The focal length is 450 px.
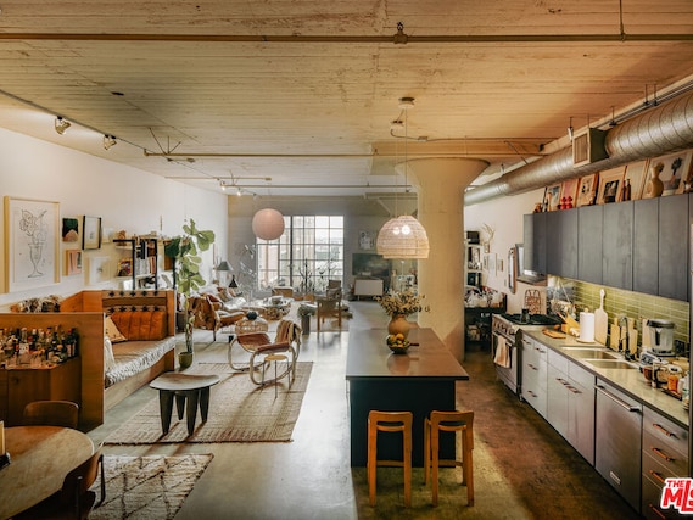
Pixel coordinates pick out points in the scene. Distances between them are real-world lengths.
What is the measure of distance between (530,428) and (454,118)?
352cm

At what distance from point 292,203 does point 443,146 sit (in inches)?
342

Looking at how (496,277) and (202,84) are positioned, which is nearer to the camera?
(202,84)

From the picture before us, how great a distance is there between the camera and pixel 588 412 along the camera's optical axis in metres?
4.09

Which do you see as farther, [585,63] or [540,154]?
[540,154]

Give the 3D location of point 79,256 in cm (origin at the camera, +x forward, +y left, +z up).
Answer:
(668, 405, 6)

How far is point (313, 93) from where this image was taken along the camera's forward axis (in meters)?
4.03

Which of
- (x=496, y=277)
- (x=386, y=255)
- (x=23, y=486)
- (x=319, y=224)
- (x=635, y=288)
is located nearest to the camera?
(x=23, y=486)

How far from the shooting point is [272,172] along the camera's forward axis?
9.01m

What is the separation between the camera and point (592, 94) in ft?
13.4

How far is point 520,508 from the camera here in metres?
3.56

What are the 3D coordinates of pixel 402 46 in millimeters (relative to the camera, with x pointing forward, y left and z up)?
(3053, -376, 1439)

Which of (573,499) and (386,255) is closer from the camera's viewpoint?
(573,499)

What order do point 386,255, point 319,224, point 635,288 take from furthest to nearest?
point 319,224, point 386,255, point 635,288

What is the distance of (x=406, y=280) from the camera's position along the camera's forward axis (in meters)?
13.9

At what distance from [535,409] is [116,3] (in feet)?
18.6

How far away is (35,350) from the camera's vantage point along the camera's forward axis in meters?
4.80

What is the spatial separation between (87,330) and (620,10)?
18.2ft

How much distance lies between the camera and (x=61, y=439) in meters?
3.08

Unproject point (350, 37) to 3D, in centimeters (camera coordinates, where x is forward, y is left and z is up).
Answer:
(269, -2, 133)

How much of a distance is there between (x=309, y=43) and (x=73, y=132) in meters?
4.07

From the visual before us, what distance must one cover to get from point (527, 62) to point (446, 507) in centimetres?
345

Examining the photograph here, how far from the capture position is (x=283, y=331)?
653cm
